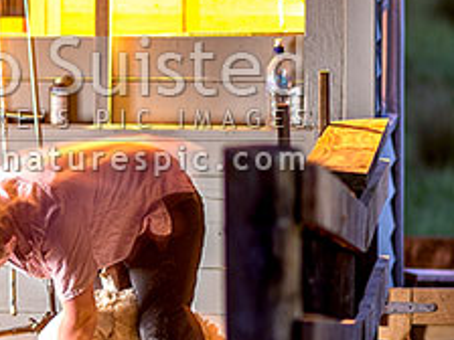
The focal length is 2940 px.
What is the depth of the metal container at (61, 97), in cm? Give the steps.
Opposite edges: (63, 75), (59, 126)
True size ~ 26.6 cm
Size in pixels = sqrt((63 - 59)**2 + (126 - 75)**2) = 51 px
Depth = focal length * true size / size in pixels = 2940 * 26.6 / 51 = 1533.4 cm
